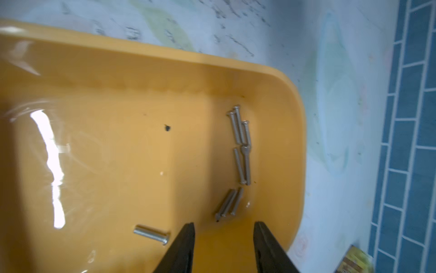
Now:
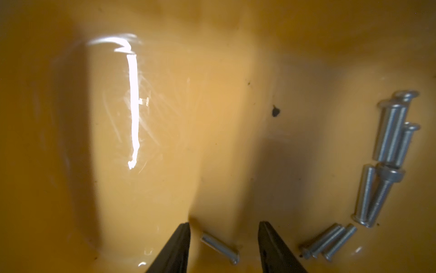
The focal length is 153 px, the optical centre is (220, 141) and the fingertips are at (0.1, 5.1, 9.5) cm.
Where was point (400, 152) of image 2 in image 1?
[247, 136]
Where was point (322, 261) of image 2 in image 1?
[230, 217]
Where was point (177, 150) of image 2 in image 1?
[102, 165]
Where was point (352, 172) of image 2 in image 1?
[227, 154]
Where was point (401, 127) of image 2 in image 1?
[241, 123]
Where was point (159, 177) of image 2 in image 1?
[89, 188]
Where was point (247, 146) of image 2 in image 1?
[154, 151]
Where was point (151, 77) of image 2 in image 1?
[71, 119]
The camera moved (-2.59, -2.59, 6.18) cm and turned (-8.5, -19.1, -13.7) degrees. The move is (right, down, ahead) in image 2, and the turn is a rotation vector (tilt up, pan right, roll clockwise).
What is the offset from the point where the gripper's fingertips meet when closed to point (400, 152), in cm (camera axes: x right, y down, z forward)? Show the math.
Match in image 1: (247, 136)
Lens distortion: small
Corrected for the turn = (247, 136) rotated by (8.5, 19.1, 13.7) degrees = (309, 125)
Disparity in x = 309 - 400 = -91 px
Pixels from centre = 309 - 220 = 89 px
Depth = (focal length * move right - pixels from centre * move ahead) / disparity = (153 * (-2.59) - 89 * 6.18) / (-91) = (-396.27 - 550.02) / (-91) = -946.29 / (-91) = 10.4 cm
Right of the camera = (x - centre x) * depth / focal length = (400 - 220) * 10.4 / 153 = 12.2 cm
Down from the camera = (y - centre y) * depth / focal length = (152 - 141) * 10.4 / 153 = 0.7 cm
From the fingertips = (right, down, depth) - fingertips = (12.2, 0.7, 10.4) - (0.1, 5.1, 9.5) = (12.1, -4.4, 0.9) cm
Would closing now pinch that exact spot? no
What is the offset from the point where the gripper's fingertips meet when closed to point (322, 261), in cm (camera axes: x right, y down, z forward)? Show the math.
Match in image 1: (230, 217)
Lens distortion: small
Corrected for the turn = (230, 217) rotated by (8.5, 19.1, 13.7) degrees = (265, 200)
Disparity in y = 200 - 261 = -61 px
Pixels from centre = 200 - 141 = 59 px
Depth = (focal length * move down - pixels from centre * move ahead) / disparity = (153 * (-2.59) - 59 * 6.18) / (-61) = (-396.27 - 364.62) / (-61) = -760.89 / (-61) = 12.5 cm
Right of the camera: about 8.4 cm
Down from the camera: about 9.1 cm
From the fingertips = (right, down, depth) - fingertips = (8.4, 9.1, 12.5) - (0.1, 5.1, 9.5) = (8.3, 4.0, 3.0) cm
Would closing now pinch that exact spot? no
